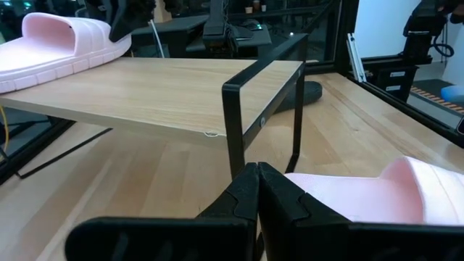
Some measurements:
The alignment correction needed for the pink slide at <415, 195> in the gripper frame is 0.157 m to the right and 0.072 m down.
Along where the gripper points, the separation between its tips and the pink slide at <415, 195> is 0.086 m.
